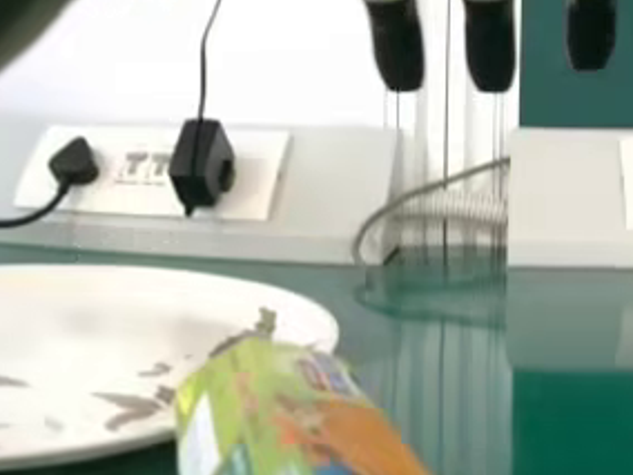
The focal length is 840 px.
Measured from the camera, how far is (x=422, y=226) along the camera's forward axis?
25.75 inches

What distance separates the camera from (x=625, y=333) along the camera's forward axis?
39.7 centimetres

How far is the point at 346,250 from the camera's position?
600mm

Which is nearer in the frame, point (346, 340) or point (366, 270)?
point (346, 340)

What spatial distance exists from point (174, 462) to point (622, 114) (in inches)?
19.38

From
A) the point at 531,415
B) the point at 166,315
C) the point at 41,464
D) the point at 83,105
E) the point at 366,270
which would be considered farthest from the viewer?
the point at 83,105

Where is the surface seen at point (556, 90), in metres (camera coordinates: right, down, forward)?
(0.189, -0.117, 0.641)

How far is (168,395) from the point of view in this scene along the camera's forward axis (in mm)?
319

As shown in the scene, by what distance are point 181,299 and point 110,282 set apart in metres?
0.048

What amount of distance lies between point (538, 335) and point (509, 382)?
0.075m

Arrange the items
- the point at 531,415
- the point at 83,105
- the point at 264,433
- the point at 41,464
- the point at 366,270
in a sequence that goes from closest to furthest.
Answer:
the point at 264,433 < the point at 41,464 < the point at 531,415 < the point at 366,270 < the point at 83,105

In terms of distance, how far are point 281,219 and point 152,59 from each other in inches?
8.17

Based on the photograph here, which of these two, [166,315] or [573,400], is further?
[166,315]

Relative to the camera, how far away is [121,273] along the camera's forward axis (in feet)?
1.612

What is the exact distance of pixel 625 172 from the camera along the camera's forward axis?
1.892 ft

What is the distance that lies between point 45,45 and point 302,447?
2.211 ft

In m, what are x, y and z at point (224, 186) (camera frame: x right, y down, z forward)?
(-0.069, -0.037, 0.626)

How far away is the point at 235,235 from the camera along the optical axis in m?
0.618

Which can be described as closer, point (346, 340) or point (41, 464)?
point (41, 464)

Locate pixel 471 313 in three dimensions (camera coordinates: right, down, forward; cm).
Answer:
(8.3, 4.3, 45.4)

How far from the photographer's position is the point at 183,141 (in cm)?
60.6

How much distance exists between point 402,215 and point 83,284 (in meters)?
0.258

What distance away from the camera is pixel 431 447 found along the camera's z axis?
0.899 feet
